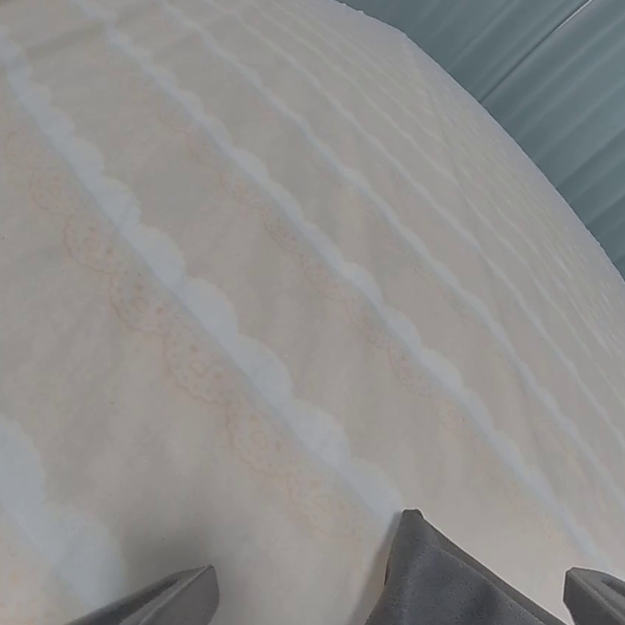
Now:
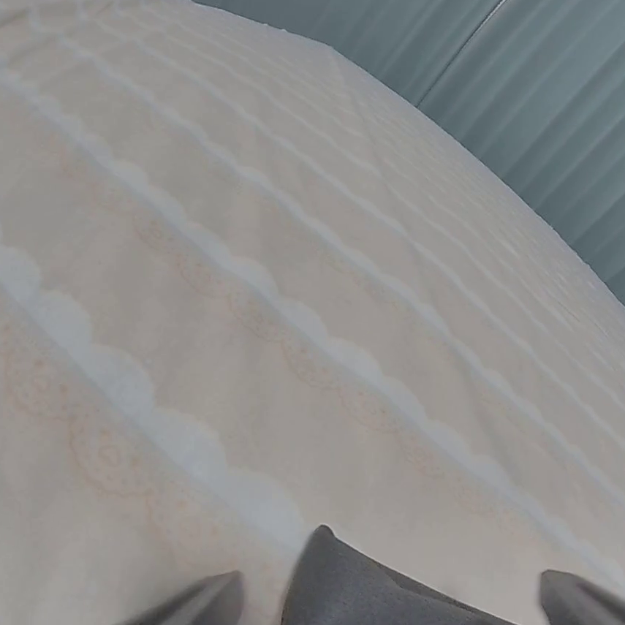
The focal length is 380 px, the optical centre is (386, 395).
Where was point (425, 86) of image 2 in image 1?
[490, 84]
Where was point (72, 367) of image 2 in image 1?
[222, 354]
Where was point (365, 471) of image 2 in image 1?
[449, 470]
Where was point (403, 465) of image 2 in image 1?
[475, 468]
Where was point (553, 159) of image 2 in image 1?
[608, 175]
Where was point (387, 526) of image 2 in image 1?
[462, 518]
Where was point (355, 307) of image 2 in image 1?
[442, 320]
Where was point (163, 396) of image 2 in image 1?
[299, 389]
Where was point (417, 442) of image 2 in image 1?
[486, 449]
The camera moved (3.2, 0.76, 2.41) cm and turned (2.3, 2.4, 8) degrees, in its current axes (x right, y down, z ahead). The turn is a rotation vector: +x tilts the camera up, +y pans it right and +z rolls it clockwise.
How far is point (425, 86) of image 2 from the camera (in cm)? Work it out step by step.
In image 1: (490, 84)
Lens distortion: too large to triangulate
Depth: about 113.5 cm
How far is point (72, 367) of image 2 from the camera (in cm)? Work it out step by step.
In image 1: (222, 354)
Lens distortion: too large to triangulate
Depth: about 9.1 cm
